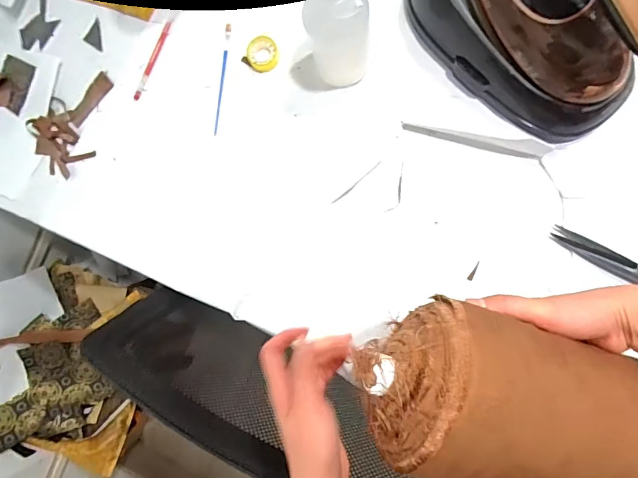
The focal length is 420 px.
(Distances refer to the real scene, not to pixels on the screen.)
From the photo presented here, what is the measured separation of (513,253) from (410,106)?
23.8 centimetres

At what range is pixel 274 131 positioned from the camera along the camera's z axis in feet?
1.96

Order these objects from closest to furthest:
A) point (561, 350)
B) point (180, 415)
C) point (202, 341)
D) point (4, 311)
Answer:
point (561, 350) < point (180, 415) < point (4, 311) < point (202, 341)

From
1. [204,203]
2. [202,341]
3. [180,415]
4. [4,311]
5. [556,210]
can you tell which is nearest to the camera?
[180,415]

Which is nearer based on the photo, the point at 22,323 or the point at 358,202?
the point at 358,202

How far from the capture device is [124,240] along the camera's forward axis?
603 millimetres

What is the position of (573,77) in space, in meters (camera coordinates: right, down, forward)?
(0.294, -0.186, 0.480)

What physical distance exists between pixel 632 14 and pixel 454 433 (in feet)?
1.31

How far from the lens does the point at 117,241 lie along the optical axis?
23.77 inches

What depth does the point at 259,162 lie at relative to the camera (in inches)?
23.45

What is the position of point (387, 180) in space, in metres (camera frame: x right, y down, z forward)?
(0.094, -0.080, 0.569)

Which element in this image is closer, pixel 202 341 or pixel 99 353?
pixel 99 353

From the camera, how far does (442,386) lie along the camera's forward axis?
271 mm

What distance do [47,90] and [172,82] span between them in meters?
0.20

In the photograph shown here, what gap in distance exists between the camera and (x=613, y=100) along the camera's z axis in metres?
0.49

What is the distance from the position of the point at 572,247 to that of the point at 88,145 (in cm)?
70.2

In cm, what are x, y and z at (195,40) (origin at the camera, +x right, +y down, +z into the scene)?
(-18.4, -29.7, 62.3)

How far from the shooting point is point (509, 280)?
0.53m

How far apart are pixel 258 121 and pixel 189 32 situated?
177 mm

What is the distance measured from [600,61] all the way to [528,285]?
0.27 m

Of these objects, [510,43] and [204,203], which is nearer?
[510,43]

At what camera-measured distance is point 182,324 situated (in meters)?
1.21

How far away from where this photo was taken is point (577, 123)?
0.52m
